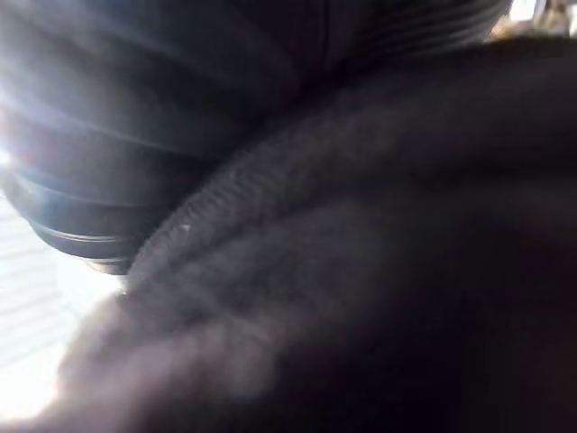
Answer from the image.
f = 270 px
Question: How far is the surface at (169, 24) from me, looking through this camera? Tell me briefly.
Answer: 65 millimeters.

Question: What is the distance between the camera and the surface at (357, 216)? Tell me briefly.
Answer: Its depth is about 60 millimeters.

Question: How far is the surface at (169, 24) to the surface at (357, 216)? Tell me briefly.
Answer: Approximately 64 millimeters.

Question: The surface at (356, 307) is how far from the camera? Tell me briefly.
Answer: Estimated at 49 millimeters.

Question: For this image, determine the depth of the surface at (471, 118). Tell me briefly.
Answer: 62 millimeters, roughly.

Question: Is the surface at (129, 87) less than 200 millimeters out from the lens?
Answer: Yes.

